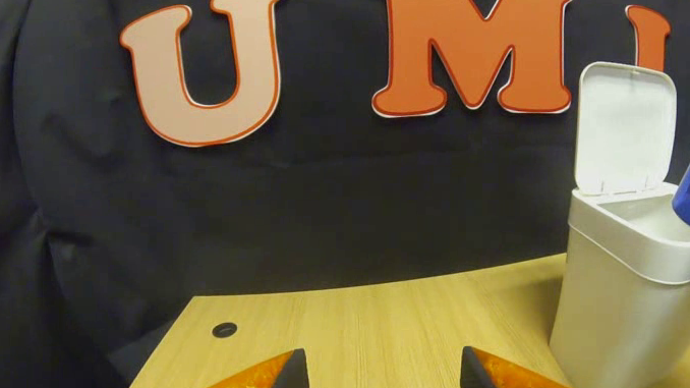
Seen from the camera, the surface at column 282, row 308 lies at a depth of 59.4 centimeters.
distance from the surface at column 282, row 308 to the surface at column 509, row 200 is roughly 49.6 centimeters
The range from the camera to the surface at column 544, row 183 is 53.7 centimeters.
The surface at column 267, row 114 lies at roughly 49.8 centimeters from the camera.
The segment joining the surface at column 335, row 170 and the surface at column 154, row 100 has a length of 35.9 centimeters.
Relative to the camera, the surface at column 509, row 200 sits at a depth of 54.8 centimeters.
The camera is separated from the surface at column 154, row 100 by 48.3 centimeters.
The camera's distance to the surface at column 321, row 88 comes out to 48.5 centimeters.
